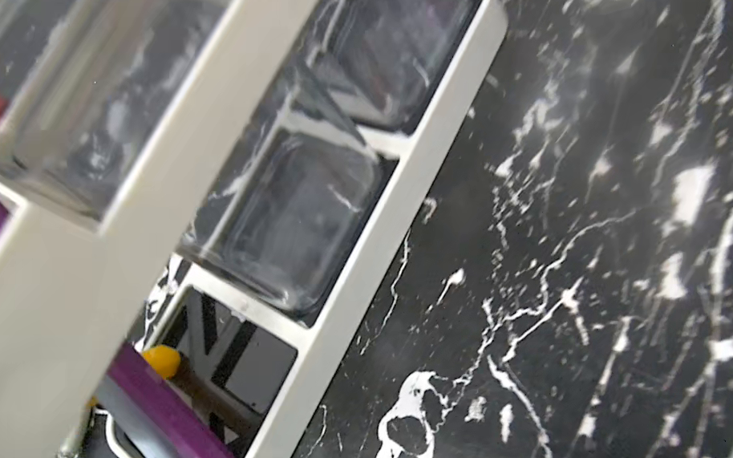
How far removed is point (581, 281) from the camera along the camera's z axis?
6.67 inches

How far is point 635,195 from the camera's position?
6.77 inches

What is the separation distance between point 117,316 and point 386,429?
3.61 inches

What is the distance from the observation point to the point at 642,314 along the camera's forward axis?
154 mm

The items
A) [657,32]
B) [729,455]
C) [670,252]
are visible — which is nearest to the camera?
[729,455]

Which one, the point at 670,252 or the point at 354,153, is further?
the point at 354,153

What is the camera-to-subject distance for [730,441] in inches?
4.99

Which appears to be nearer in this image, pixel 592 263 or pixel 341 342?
pixel 592 263

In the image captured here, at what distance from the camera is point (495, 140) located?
21.3 cm

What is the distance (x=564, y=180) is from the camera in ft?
0.621

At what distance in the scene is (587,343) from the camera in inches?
6.28

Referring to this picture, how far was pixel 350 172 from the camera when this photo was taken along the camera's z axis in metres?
0.223

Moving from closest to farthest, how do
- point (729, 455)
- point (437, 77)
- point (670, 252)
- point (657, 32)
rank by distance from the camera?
point (729, 455) → point (670, 252) → point (657, 32) → point (437, 77)

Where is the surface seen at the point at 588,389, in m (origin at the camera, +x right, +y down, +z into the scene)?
(0.068, 0.046, 0.153)

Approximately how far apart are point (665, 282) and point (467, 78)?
0.361ft

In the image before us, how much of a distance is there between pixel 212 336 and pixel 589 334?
152 mm

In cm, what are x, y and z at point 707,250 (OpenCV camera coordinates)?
(10.5, 0.6, 15.2)

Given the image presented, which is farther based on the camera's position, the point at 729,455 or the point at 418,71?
the point at 418,71

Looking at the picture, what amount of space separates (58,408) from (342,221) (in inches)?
4.26

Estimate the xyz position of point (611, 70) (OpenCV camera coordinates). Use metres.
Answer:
(0.092, -0.055, 0.198)

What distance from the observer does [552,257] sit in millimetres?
179

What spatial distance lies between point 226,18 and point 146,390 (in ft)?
0.339

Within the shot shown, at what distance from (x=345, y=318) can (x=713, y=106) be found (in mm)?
146
